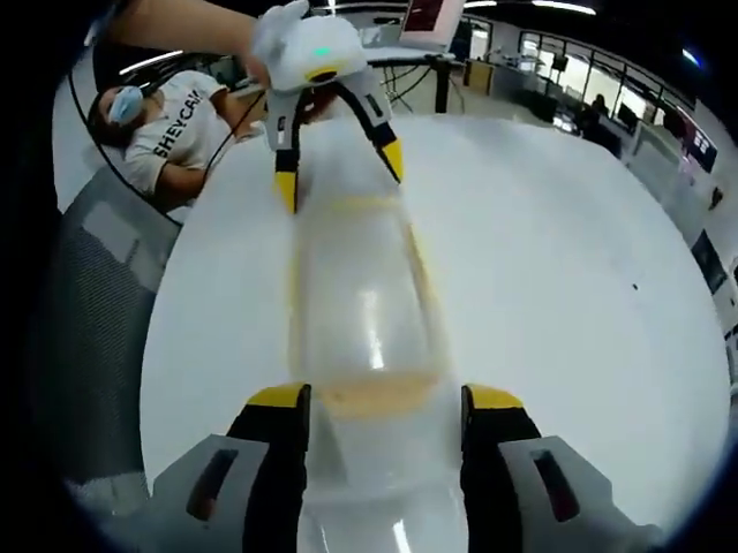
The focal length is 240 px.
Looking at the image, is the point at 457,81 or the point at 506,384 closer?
the point at 506,384

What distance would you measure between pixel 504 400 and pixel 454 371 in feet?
0.260

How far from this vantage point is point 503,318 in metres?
0.181

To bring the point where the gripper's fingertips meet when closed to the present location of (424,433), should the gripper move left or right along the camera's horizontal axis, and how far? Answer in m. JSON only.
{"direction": "right", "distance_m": 0.020}

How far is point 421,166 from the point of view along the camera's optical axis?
30.6 cm

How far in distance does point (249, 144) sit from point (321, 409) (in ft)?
1.656

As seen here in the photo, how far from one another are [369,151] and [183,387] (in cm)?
37.9

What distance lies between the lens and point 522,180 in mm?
295

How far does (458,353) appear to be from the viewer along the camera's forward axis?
16.8 centimetres

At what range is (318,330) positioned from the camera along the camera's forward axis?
18.1 cm

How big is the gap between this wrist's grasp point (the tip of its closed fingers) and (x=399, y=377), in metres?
0.034

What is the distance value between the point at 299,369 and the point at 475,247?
0.190 metres

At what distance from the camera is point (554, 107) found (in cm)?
256.1

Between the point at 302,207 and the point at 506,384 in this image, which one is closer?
the point at 506,384

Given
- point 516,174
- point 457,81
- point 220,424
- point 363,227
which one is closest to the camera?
point 220,424

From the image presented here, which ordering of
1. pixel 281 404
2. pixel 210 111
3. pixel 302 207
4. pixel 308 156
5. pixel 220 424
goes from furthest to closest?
1. pixel 210 111
2. pixel 308 156
3. pixel 302 207
4. pixel 220 424
5. pixel 281 404

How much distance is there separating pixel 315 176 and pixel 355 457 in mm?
315

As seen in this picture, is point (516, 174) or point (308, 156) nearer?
point (516, 174)

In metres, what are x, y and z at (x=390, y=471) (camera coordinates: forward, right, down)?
(0.123, 0.008, 0.125)

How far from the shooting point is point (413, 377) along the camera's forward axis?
0.159 metres

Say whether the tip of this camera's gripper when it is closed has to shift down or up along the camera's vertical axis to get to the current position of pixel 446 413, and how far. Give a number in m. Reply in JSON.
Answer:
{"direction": "down", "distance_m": 0.035}

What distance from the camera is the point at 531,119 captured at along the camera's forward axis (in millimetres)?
2674

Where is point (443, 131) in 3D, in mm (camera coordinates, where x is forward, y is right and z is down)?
(384, 123, -278)

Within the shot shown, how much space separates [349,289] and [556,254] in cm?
22.4

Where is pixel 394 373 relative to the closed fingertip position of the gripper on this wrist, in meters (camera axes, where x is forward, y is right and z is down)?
(0.033, 0.001, 0.010)

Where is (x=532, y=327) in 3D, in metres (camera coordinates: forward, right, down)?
(0.175, 0.130, 0.040)

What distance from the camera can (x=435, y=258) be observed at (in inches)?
8.50
